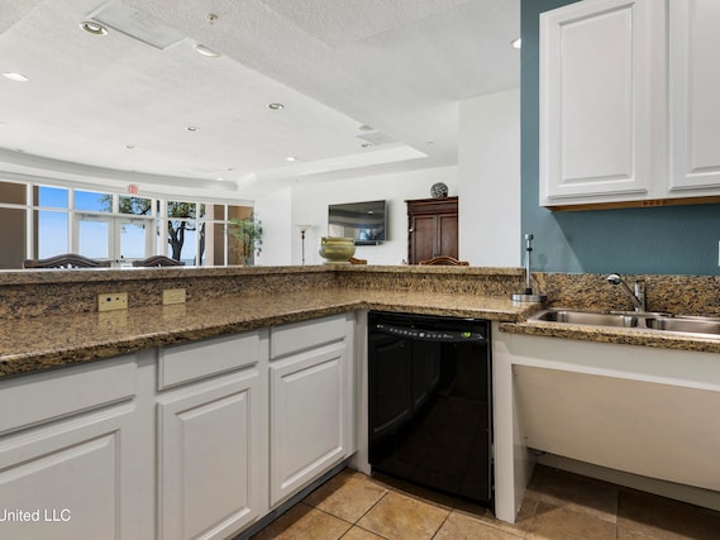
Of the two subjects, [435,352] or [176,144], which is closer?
[435,352]

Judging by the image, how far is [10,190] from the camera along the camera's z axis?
715cm

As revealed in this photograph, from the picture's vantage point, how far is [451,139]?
497 centimetres

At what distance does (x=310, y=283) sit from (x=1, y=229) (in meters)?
7.49

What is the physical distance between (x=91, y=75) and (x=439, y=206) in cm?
413

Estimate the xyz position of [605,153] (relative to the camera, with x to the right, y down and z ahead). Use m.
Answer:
(1.04, -0.49, 1.71)

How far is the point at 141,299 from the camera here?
5.71 feet

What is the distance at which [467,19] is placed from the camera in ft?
8.27

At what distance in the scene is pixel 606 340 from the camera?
142cm

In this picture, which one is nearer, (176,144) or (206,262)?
(176,144)

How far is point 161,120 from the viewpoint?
4882mm

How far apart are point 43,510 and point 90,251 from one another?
29.0ft

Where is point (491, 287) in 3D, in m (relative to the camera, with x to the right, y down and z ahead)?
(0.71, 0.10, 2.19)

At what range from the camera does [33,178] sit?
7.27m

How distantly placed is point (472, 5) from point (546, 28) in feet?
2.52

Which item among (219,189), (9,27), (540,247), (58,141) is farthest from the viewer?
(219,189)

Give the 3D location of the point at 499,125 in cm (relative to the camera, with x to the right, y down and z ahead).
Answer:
(127, -131, 368)

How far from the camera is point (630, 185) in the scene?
1.66m

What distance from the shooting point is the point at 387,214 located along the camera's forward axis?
7132 mm

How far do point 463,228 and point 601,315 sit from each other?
219cm

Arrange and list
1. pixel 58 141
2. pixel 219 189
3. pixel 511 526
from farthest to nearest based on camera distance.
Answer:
pixel 219 189 > pixel 58 141 > pixel 511 526

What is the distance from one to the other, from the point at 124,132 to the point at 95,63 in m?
2.05

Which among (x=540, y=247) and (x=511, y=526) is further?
(x=540, y=247)
